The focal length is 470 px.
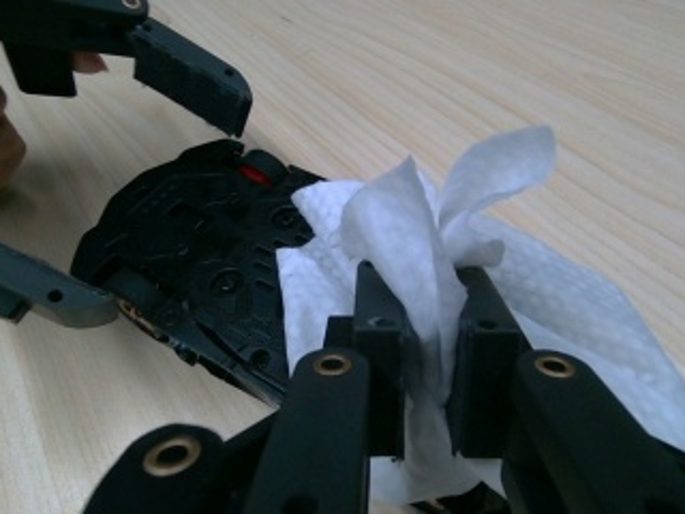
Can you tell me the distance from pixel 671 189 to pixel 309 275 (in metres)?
0.16

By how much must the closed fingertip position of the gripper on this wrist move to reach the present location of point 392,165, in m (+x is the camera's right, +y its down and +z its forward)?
(0.007, -0.046, 0.090)

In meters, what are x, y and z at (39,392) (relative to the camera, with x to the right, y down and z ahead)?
(-0.098, 0.044, 0.156)

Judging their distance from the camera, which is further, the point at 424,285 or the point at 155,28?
the point at 155,28

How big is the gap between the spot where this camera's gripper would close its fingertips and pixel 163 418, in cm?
8.9

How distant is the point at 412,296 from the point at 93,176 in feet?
0.64

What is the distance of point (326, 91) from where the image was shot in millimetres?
243

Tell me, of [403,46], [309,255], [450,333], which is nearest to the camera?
[450,333]

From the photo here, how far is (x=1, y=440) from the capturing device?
14.7 centimetres

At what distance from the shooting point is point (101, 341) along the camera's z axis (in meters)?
0.17

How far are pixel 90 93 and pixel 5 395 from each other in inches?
7.02

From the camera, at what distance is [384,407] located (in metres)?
0.07

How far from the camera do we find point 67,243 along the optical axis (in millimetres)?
197

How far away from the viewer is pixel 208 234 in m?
0.15

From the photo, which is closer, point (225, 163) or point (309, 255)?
point (309, 255)

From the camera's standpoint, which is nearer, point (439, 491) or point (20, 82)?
point (439, 491)

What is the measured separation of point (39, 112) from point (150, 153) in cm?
8.5

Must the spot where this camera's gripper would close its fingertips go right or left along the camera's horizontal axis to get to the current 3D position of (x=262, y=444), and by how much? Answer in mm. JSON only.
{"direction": "left", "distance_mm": 26}

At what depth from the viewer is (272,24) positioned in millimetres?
296

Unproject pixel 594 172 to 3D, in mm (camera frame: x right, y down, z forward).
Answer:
(104, -35, 186)

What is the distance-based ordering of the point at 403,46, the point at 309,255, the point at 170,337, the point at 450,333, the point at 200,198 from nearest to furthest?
the point at 450,333, the point at 309,255, the point at 170,337, the point at 200,198, the point at 403,46

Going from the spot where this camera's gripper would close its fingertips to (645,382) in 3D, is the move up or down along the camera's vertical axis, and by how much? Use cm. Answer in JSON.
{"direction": "down", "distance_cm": 1.7}

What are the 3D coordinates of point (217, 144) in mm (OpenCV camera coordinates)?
(-47, -43, 179)

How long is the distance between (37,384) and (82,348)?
1.6cm

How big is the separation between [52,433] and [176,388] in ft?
0.12

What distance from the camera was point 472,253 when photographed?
93 millimetres

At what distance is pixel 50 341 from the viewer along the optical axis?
0.17 meters
